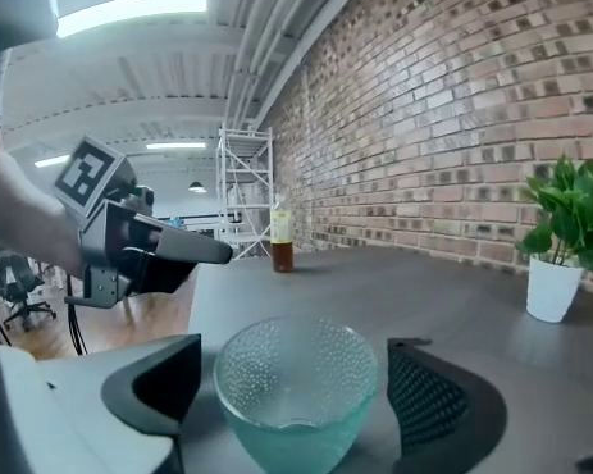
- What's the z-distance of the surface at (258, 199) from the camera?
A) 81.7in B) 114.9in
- B
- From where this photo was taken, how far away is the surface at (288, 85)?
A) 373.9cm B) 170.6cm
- B
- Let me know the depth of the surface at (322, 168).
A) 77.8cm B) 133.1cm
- B
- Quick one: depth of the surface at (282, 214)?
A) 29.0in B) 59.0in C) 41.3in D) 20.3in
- D
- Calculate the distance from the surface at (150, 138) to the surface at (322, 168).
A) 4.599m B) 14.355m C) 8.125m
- A
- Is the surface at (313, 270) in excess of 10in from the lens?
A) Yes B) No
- A
